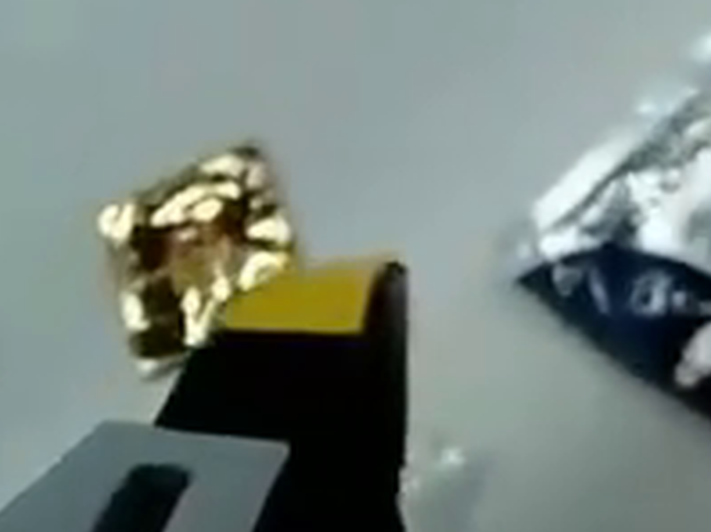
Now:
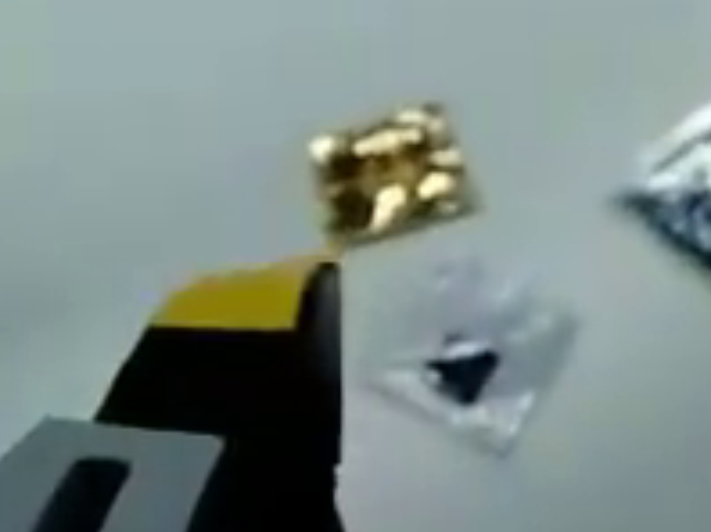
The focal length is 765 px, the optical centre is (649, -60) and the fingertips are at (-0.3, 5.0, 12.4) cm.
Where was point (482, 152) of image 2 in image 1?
[319, 214]
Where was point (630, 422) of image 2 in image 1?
out of view
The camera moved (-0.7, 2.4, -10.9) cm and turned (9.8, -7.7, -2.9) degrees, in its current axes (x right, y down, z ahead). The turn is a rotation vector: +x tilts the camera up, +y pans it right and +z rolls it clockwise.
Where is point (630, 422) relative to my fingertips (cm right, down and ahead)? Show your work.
Match in image 1: out of view, so can't triangulate
Estimated depth ≈ 21.2 cm
Right of the camera ≈ -0.6 cm
Down from the camera ≈ 15.6 cm
From the fingertips = (right, down, depth) - fingertips = (-0.6, 15.6, 21.2) - (-0.3, 5.0, 12.4) = (-0.3, 10.6, 8.8) cm
Is that point where the fingertips would close? no
